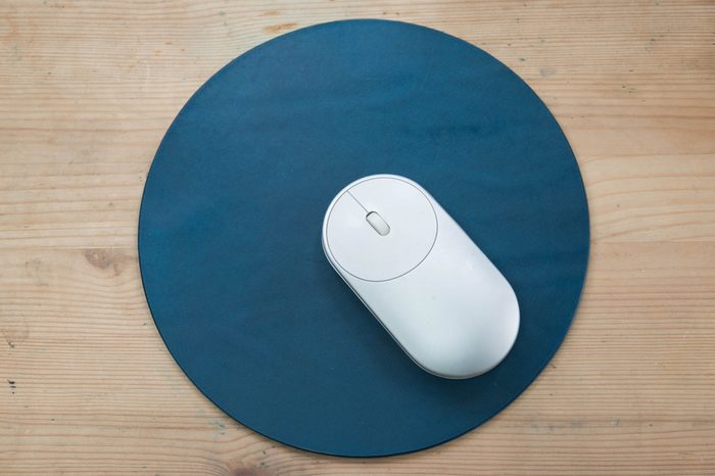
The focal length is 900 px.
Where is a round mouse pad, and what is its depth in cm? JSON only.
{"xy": [283, 195], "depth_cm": 46.1}
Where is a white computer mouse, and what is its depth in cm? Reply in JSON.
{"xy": [421, 277], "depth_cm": 40.6}
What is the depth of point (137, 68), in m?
0.498
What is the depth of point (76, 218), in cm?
47.1
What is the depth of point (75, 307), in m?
0.458
